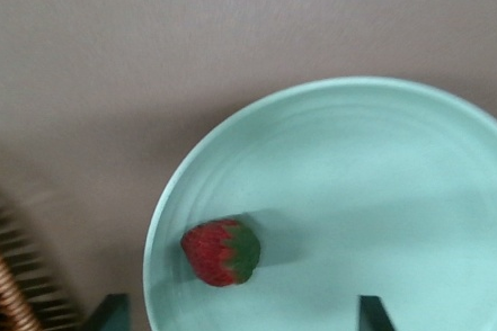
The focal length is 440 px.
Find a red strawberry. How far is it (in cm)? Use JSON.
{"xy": [221, 249], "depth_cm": 19.7}
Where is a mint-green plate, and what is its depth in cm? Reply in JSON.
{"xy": [382, 187], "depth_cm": 21.7}
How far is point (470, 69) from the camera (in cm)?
20.7
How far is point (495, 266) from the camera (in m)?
0.221
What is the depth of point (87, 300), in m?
0.236
